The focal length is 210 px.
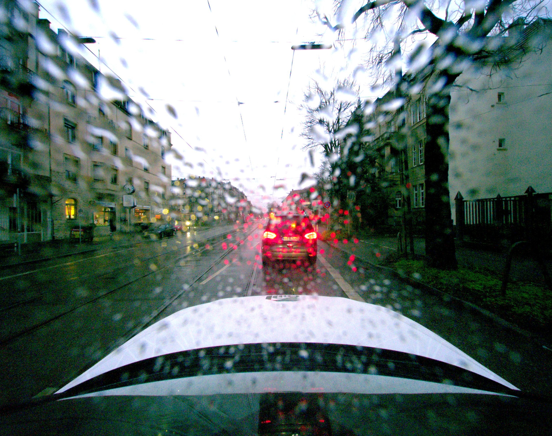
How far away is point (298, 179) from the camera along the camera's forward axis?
35.2m

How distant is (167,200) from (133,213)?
972 cm

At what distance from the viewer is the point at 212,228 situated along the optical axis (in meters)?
52.0

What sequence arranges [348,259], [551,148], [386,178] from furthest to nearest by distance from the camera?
1. [386,178]
2. [551,148]
3. [348,259]

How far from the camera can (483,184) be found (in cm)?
1721

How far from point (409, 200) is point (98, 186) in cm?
2648

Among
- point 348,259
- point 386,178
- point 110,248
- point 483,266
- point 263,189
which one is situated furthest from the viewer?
point 263,189

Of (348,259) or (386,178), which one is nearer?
(348,259)

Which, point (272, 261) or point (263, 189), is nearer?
point (272, 261)

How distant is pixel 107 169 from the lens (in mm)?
21307

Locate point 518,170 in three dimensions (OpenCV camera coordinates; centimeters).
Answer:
(1938, -374, 1680)

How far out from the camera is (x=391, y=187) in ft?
70.5

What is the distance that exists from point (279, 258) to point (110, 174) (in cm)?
2437

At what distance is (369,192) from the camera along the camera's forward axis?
20008 millimetres

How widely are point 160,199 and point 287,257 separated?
34364 millimetres

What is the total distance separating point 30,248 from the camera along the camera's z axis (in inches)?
482

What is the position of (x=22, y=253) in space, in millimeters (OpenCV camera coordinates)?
(-12548, 1751, 10050)

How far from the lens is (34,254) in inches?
404

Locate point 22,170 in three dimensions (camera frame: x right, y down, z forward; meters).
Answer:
(-17.90, -3.17, 14.37)

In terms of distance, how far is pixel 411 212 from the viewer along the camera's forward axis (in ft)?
21.3

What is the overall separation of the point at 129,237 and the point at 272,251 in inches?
769

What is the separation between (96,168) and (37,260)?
49.9ft

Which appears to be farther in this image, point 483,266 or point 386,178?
point 386,178
